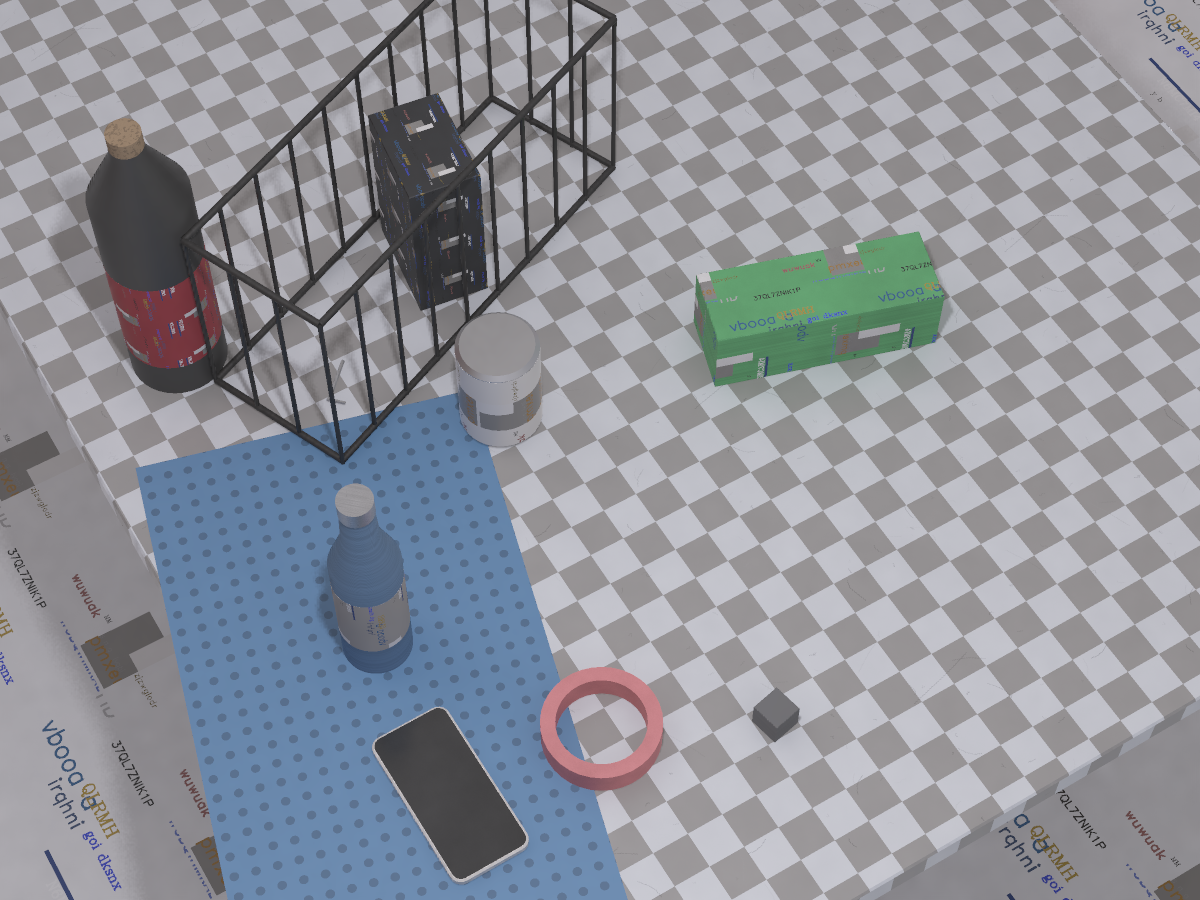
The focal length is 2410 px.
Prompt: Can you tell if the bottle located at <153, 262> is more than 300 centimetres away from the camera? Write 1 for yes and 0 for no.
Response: 0

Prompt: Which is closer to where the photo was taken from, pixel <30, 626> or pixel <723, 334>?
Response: Pixel <723, 334>

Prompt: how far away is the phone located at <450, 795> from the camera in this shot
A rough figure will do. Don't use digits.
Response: One hundred ninety-six centimetres

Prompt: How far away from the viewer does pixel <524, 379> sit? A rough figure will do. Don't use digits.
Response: Two hundred seven centimetres

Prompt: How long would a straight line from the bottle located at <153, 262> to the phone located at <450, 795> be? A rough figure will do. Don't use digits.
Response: Fifty-one centimetres

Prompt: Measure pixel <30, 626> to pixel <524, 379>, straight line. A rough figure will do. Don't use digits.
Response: One hundred centimetres

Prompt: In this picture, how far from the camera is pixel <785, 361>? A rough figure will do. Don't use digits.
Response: Two hundred eighteen centimetres

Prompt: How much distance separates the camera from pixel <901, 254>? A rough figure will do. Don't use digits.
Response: Two hundred seventeen centimetres

